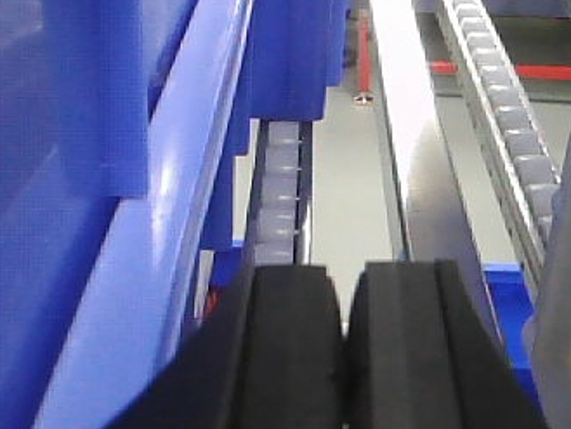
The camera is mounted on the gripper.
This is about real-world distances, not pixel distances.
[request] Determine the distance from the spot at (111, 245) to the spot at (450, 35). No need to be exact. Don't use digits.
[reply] seventy-three centimetres
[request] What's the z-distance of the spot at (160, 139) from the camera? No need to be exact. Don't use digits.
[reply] twenty-five centimetres
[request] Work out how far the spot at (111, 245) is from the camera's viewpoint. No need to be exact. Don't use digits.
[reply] twenty-one centimetres
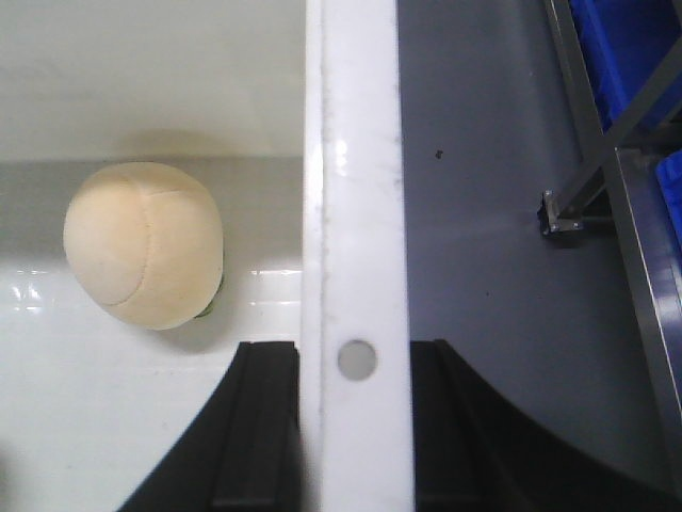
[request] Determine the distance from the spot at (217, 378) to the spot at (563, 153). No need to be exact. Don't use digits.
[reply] one hundred twenty-one centimetres
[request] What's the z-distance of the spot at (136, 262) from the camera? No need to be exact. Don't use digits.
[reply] twenty-four centimetres
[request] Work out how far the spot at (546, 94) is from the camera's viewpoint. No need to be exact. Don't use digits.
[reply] one hundred thirty-six centimetres
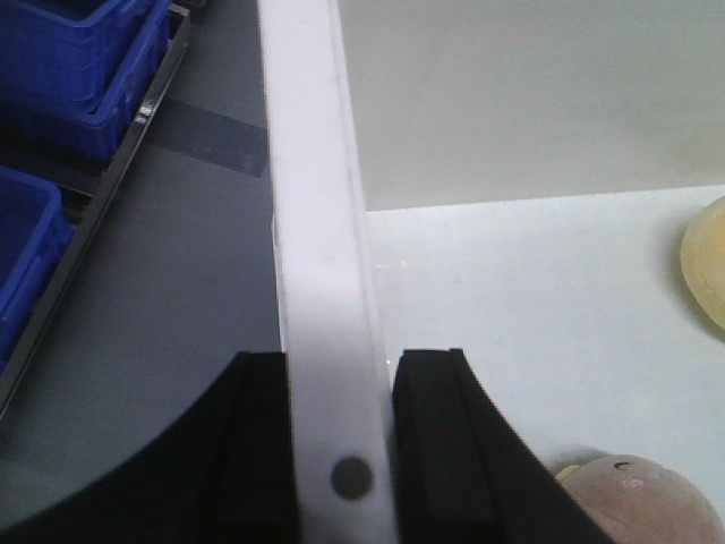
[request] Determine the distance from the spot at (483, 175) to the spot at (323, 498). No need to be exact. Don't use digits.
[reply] twenty-seven centimetres
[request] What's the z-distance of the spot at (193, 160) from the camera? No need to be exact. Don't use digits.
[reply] one hundred thirty-six centimetres
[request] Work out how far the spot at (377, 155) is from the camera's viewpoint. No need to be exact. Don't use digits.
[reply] thirty-one centimetres
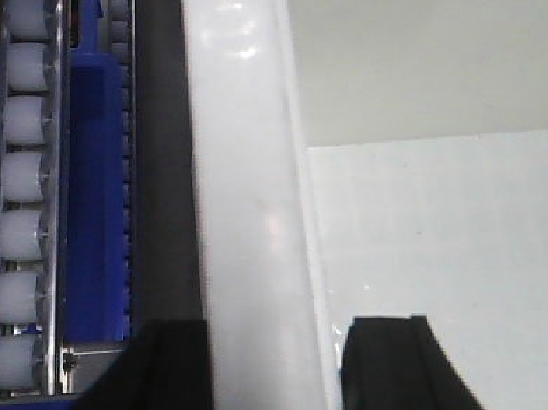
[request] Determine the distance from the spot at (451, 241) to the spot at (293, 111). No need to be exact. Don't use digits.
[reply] twenty-five centimetres
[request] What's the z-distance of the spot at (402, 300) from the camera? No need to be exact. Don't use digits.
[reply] thirty-three centimetres
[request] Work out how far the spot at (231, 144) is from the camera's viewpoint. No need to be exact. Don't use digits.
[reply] ten centimetres
